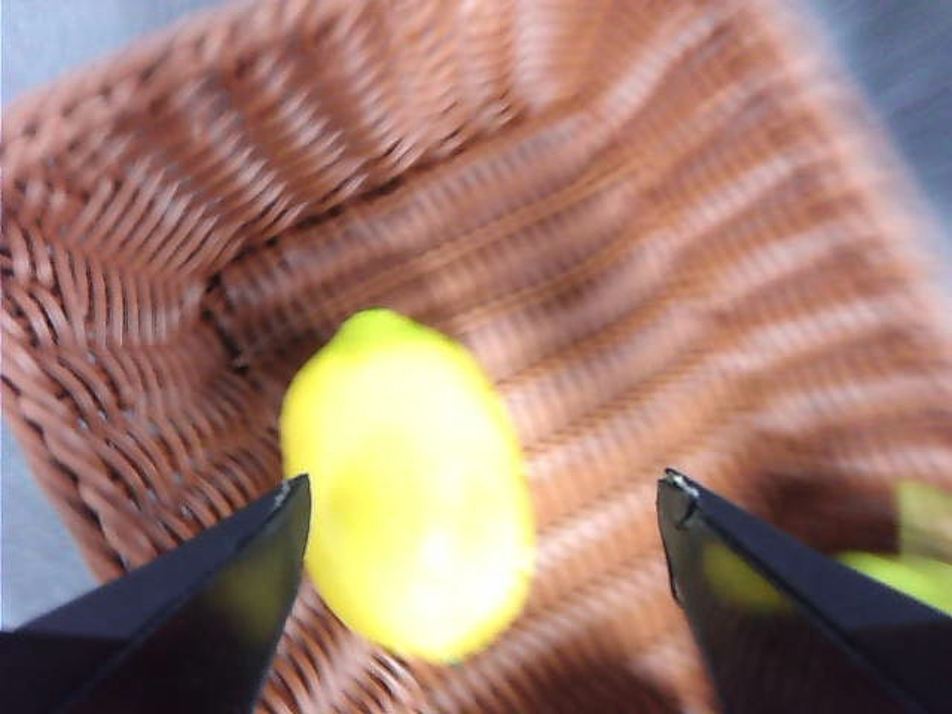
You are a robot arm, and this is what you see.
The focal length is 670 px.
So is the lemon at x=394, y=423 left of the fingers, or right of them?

Left.

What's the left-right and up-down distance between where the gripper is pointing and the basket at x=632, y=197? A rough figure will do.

47 mm to the right; 44 mm up.

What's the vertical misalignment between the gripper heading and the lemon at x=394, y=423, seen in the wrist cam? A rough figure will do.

5 mm up.

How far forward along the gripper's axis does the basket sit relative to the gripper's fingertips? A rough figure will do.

About 106 mm.

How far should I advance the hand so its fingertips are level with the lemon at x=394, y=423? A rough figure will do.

About 21 mm.

